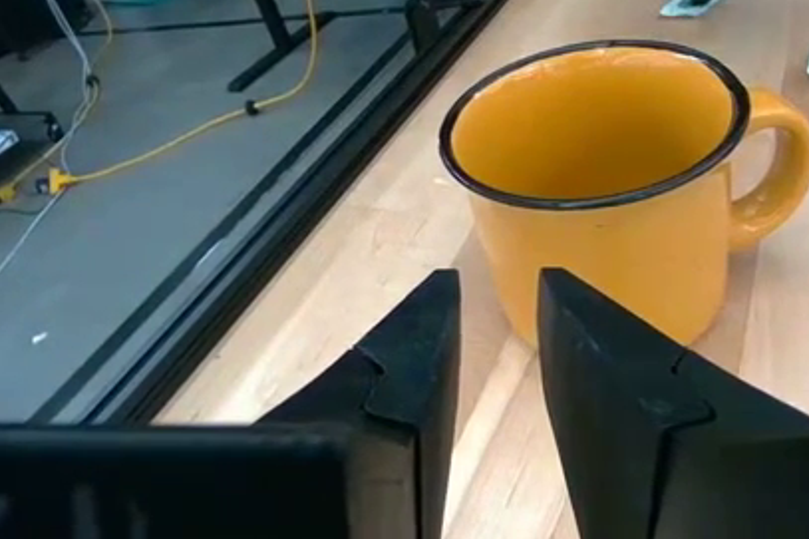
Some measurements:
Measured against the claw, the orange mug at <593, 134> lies right.
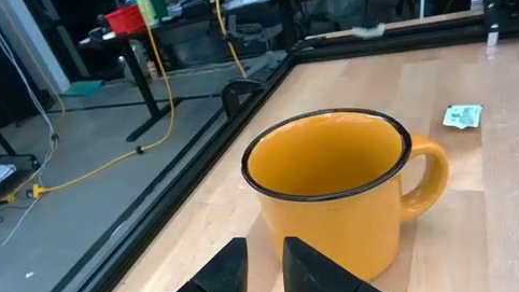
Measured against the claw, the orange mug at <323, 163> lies right.
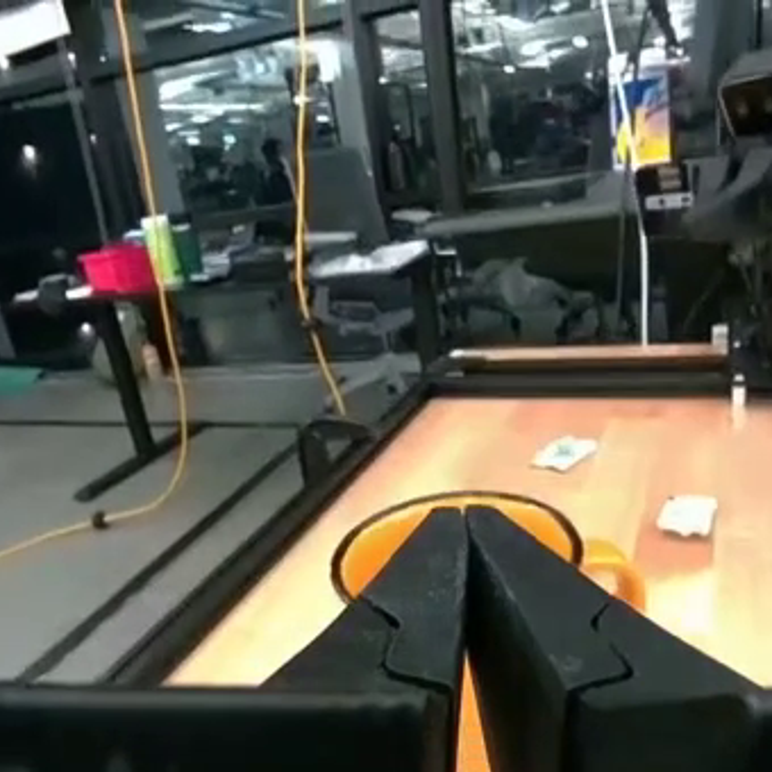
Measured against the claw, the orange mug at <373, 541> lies left.
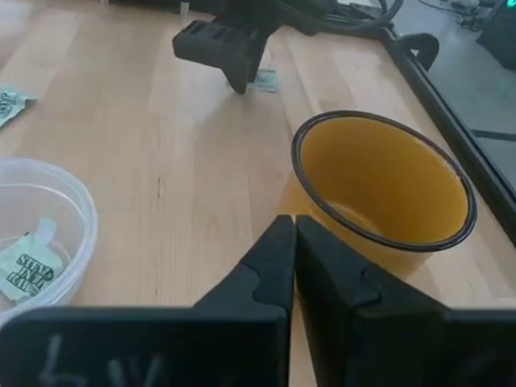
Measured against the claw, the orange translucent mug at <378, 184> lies right.
